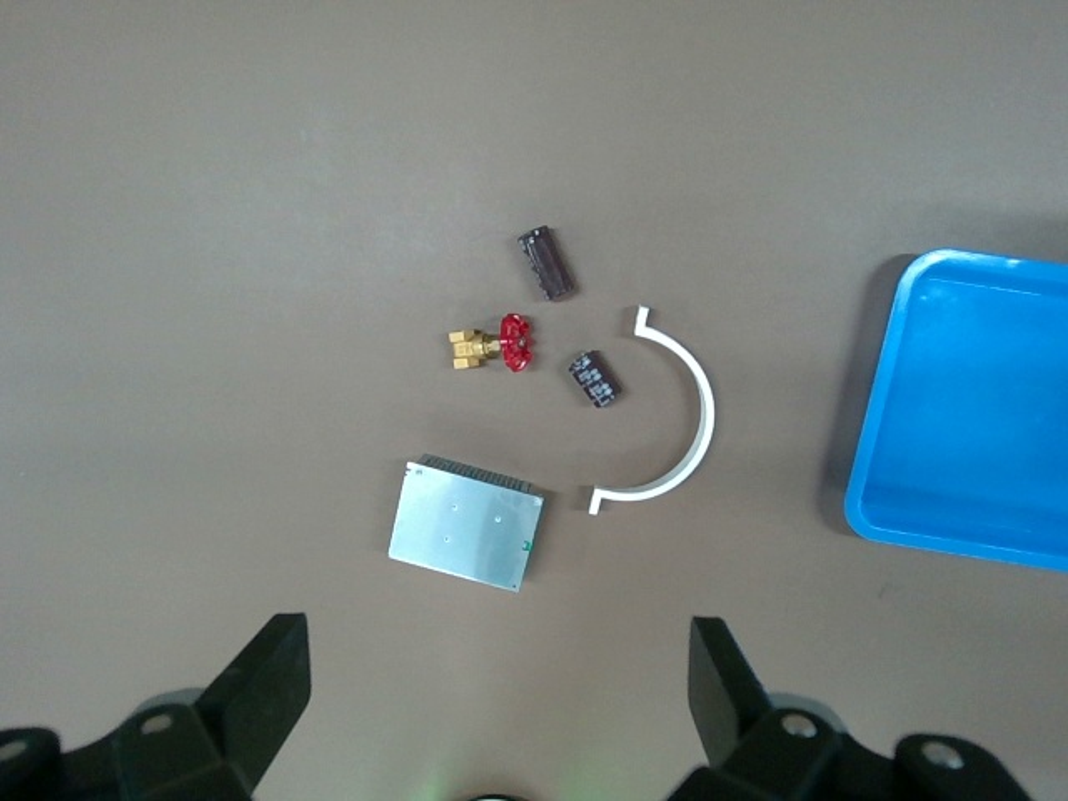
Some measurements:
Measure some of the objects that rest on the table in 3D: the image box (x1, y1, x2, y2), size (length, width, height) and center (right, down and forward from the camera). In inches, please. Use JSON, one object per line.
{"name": "black capacitor", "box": [519, 225, 576, 300], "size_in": [2.5, 1.1, 0.8], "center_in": [0.5, -4.8, 23.0]}

